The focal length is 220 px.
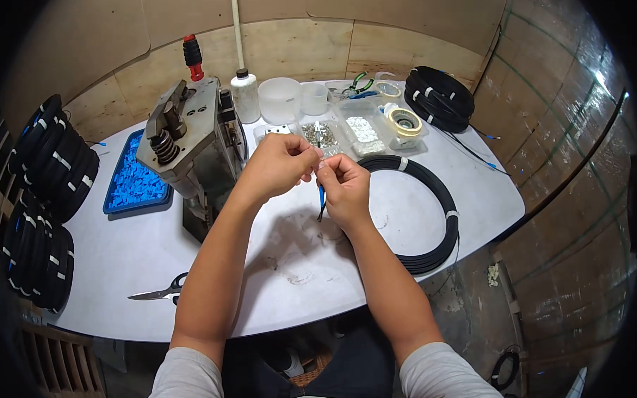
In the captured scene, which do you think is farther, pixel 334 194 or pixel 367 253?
pixel 367 253

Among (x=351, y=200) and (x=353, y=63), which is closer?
(x=351, y=200)

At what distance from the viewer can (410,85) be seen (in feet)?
2.164

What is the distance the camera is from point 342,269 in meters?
0.390

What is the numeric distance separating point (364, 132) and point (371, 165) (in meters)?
0.124

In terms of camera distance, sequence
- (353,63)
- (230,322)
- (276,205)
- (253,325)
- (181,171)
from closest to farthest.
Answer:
(181,171) → (230,322) → (253,325) → (276,205) → (353,63)

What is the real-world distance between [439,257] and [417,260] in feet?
0.210

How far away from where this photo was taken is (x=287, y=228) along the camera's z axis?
432 mm

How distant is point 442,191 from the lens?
0.476 meters

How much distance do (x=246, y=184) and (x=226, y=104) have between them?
25.3 cm

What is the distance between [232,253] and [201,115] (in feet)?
0.688

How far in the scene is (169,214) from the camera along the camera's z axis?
1.389ft

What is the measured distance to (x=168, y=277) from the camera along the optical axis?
34.1 centimetres

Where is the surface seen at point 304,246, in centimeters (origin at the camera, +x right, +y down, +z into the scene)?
(-2.7, 9.1, 41.3)

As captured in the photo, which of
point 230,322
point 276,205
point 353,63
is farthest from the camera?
point 353,63

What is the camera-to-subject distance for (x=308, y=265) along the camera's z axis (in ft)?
1.287

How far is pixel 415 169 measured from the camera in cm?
51.5

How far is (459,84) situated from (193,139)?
3.104 ft

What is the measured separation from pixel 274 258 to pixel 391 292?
0.222m

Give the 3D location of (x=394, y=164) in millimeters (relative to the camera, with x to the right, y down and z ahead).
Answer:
(194, -88, 524)

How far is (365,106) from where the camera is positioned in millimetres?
597

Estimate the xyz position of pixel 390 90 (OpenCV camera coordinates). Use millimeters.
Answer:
(264, -395, 691)

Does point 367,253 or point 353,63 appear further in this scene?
point 353,63
